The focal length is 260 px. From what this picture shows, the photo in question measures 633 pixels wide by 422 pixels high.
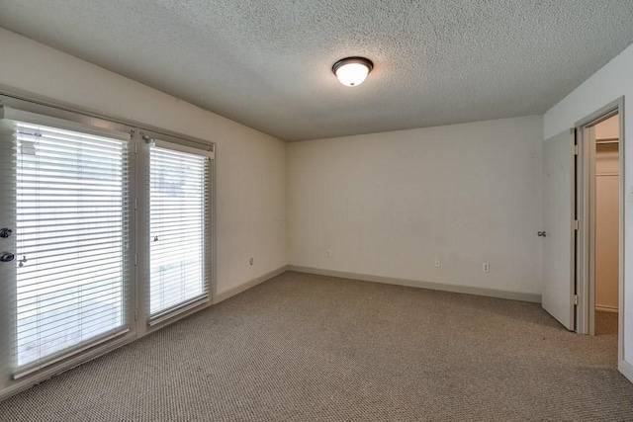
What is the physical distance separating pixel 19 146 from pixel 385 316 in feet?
12.0

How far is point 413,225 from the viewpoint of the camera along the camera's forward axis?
4312mm

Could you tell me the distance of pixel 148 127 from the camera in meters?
2.73

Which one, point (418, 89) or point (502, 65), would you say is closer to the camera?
point (502, 65)

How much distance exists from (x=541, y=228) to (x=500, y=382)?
8.21ft

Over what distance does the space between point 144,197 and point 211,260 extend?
1192mm

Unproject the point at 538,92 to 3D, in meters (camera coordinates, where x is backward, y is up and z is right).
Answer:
(-2.85, 1.28, 2.39)

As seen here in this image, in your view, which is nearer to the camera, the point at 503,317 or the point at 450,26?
the point at 450,26

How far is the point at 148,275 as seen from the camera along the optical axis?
276cm

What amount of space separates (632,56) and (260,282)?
4.79m

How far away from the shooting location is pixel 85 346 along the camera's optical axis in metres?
2.24

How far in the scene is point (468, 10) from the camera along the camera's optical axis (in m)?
1.64

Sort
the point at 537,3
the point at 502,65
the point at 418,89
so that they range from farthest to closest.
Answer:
the point at 418,89
the point at 502,65
the point at 537,3

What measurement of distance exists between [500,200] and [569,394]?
2.55m

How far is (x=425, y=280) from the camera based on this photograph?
4230 mm

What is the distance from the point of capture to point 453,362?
7.36ft

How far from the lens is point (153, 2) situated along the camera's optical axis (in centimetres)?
159

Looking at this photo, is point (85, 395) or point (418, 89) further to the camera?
point (418, 89)

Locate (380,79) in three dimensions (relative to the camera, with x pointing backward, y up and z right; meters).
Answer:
(-2.58, 1.28, 0.62)

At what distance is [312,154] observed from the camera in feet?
16.7

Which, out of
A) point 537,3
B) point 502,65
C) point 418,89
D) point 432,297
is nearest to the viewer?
point 537,3

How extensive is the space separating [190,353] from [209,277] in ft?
3.90

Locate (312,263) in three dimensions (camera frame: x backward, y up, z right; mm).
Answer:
(-5121, -1014, -86)
